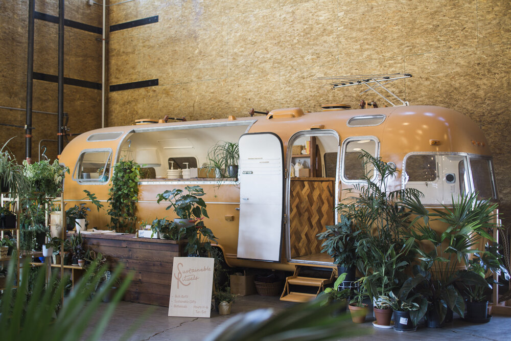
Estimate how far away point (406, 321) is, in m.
5.609
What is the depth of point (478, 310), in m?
5.941
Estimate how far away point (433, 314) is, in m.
5.746
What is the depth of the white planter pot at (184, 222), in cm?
679.7
